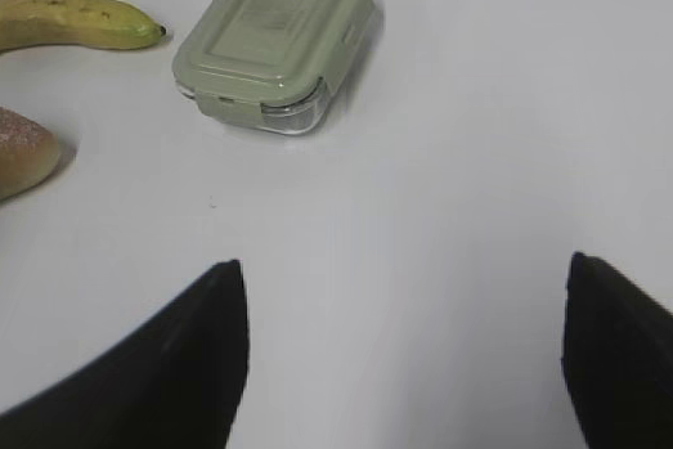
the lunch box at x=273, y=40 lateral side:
Left
